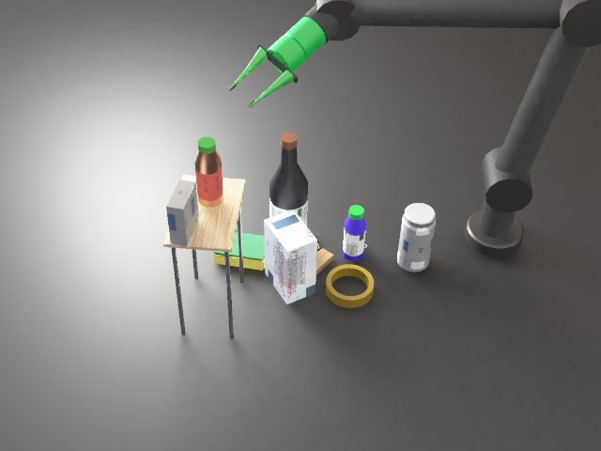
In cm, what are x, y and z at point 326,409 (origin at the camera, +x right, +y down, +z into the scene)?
(4.6, 32.9, 160.6)

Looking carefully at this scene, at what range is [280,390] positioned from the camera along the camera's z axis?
163.4 cm

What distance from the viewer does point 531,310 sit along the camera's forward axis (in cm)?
178.0

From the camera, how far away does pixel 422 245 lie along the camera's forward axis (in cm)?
178.7

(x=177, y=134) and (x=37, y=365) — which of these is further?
(x=177, y=134)

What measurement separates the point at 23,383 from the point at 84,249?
1.132 feet

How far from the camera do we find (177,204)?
146.8 centimetres

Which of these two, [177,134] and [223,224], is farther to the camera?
[177,134]

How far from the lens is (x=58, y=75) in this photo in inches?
91.30

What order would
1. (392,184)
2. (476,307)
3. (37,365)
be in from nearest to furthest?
(37,365), (476,307), (392,184)

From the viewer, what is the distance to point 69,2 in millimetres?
2576

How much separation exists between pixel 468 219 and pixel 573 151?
398mm

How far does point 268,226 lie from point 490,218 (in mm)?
469

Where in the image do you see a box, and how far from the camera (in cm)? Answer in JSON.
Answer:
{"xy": [182, 212], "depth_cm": 146.6}

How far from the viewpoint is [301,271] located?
5.685ft

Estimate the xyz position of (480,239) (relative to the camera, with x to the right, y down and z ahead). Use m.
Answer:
(0.375, 0.028, 1.871)

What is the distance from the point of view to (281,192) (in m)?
1.731

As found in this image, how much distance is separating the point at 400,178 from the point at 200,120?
51.7 centimetres
